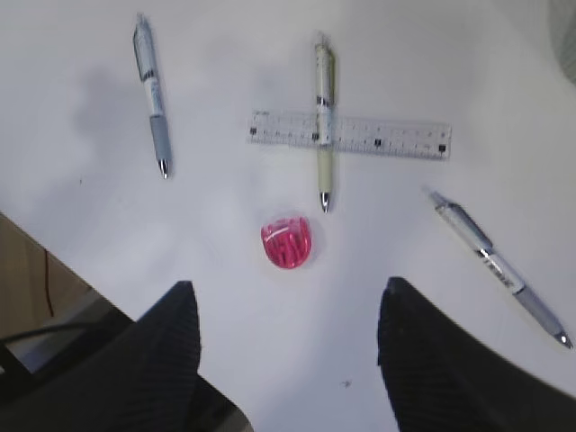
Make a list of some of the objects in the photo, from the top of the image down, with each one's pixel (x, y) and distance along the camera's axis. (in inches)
1. pen: [144, 53], 15.2 in
2. pen: [324, 87], 14.1 in
3. clear plastic ruler: [427, 140], 13.8 in
4. pen: [452, 212], 13.3 in
5. pink pencil sharpener: [286, 242], 13.7 in

